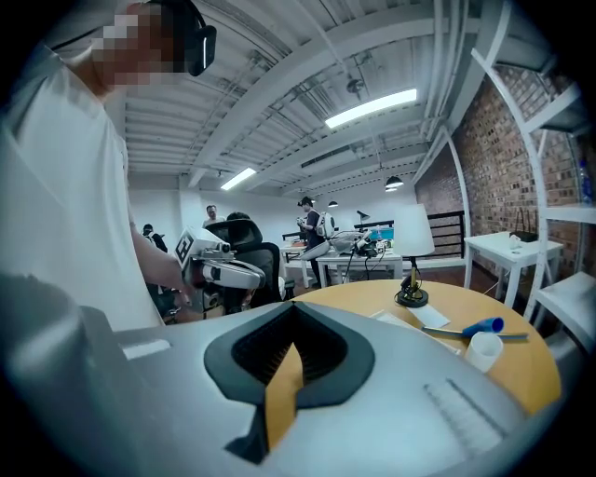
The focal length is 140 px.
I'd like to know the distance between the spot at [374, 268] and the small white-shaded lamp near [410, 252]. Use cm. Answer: Roughly 83.9 centimeters
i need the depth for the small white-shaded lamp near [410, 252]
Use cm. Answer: Roughly 42.4 centimeters
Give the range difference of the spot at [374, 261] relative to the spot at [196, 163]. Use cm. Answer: Roughly -169.4 centimeters
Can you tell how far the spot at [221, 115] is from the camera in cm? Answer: Roughly 193.2 centimeters
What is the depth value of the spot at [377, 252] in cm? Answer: Roughly 120.4 centimeters
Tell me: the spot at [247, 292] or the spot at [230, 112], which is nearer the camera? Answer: The spot at [247, 292]
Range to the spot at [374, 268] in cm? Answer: Roughly 117.1 centimeters
